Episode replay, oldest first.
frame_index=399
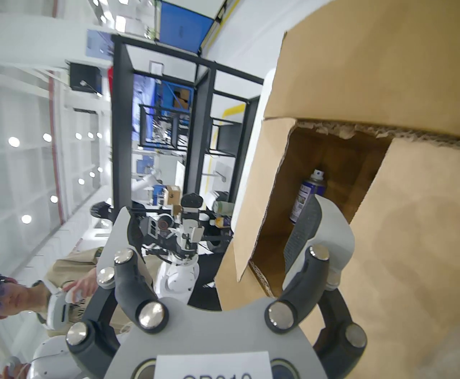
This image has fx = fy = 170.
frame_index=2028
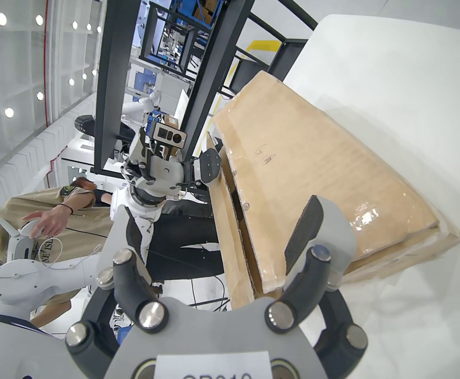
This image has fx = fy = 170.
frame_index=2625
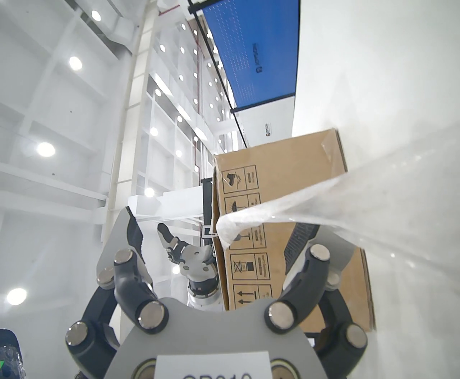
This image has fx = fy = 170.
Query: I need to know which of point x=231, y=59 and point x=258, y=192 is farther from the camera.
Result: Point x=231, y=59
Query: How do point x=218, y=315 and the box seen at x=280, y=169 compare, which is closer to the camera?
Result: Point x=218, y=315
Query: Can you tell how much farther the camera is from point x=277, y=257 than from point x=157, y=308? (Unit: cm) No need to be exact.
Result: 15 centimeters
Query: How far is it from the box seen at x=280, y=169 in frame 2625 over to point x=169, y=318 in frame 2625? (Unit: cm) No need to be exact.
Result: 20 centimeters
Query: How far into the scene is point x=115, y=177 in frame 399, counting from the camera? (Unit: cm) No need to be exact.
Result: 69 centimeters
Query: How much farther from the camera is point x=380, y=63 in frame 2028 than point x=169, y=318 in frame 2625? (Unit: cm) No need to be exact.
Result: 20 centimeters
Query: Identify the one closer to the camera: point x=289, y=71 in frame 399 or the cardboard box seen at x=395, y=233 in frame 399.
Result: The cardboard box seen at x=395, y=233 in frame 399
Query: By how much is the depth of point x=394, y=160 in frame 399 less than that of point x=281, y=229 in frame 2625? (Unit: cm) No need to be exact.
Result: 9 centimeters
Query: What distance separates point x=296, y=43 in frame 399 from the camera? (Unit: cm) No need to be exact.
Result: 21 centimeters
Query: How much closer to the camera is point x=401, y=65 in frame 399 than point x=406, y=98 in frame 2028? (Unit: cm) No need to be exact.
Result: 12 centimeters
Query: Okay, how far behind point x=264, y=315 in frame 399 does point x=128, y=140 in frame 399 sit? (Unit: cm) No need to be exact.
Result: 78 centimeters
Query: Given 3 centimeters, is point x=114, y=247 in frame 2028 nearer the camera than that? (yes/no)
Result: No
